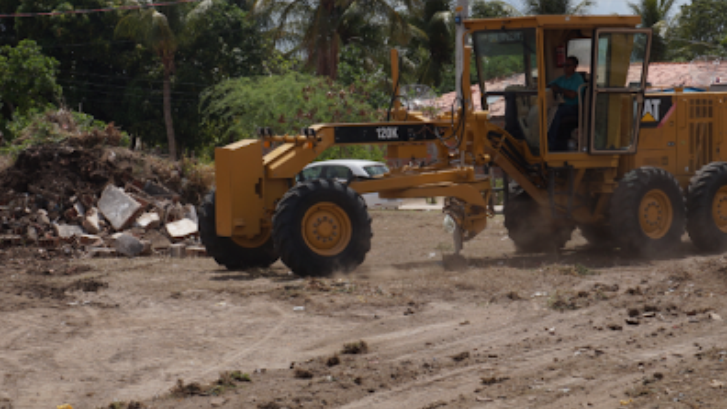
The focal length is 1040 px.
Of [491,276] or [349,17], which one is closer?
[491,276]

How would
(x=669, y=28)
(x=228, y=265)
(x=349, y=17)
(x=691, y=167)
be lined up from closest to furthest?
(x=228, y=265) < (x=691, y=167) < (x=349, y=17) < (x=669, y=28)

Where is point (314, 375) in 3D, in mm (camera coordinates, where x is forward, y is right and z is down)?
(7316, -344, 1205)

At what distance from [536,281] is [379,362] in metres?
4.00

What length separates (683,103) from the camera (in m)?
14.8

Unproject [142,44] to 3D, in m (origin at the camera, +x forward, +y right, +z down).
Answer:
(38.57, -8.26, -5.97)

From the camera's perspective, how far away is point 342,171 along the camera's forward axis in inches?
871

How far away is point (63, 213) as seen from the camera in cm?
1630

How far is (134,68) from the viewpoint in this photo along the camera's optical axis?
39.6 metres

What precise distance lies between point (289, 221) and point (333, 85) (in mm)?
19675

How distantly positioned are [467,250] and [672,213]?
2890mm

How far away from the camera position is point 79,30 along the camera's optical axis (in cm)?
3821

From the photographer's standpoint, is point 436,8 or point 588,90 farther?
point 436,8

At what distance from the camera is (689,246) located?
1412 cm

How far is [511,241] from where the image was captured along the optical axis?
15805 mm

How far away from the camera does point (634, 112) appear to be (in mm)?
13768

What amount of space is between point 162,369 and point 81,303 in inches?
131

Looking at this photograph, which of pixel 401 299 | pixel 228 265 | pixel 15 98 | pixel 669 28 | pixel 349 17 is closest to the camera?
pixel 401 299

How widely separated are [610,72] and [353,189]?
3.81 meters

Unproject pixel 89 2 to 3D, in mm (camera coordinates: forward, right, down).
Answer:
(37967, -10104, -7439)

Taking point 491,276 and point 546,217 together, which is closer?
point 491,276

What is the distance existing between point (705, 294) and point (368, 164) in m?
12.4

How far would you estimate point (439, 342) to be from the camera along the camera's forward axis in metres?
8.42
